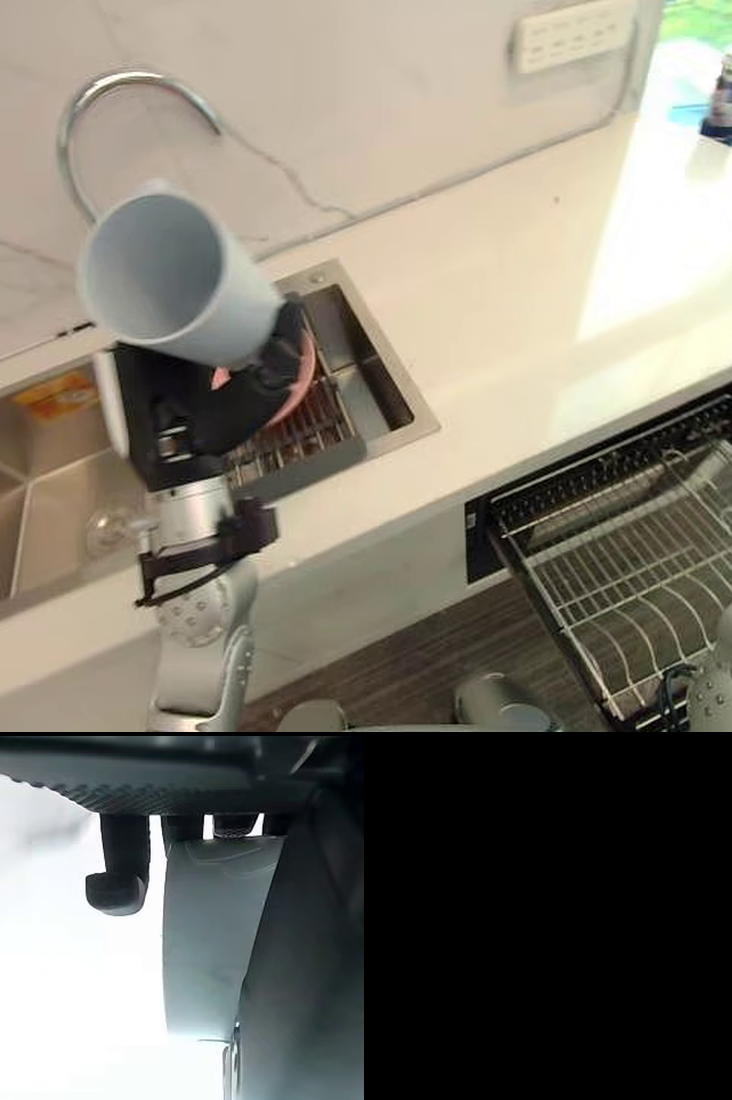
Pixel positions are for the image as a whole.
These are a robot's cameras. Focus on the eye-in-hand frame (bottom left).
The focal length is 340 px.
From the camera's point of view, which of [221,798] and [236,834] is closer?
[221,798]

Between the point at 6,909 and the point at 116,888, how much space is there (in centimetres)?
50.5

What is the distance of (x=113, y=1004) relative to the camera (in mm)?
722

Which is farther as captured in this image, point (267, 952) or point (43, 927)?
point (43, 927)

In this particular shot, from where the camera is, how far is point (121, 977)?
0.71 meters

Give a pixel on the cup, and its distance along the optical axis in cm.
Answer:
(206, 934), 10.1 cm

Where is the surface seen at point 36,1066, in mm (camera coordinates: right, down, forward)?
(-285, 290, 681)

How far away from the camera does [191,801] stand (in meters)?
0.07

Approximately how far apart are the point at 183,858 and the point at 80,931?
55.3 cm

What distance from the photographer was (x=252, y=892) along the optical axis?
10.2cm

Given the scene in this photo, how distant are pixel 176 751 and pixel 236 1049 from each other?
0.08 meters

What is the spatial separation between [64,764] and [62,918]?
0.58m

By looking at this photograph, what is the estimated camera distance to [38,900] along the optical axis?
579mm

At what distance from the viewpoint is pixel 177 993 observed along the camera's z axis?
10.8 cm

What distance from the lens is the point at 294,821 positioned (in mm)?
62

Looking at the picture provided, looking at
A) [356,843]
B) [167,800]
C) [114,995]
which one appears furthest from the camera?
[114,995]

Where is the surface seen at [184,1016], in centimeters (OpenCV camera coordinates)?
(0.1, 3.2, 11.2)

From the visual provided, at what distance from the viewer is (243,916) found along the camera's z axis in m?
0.10
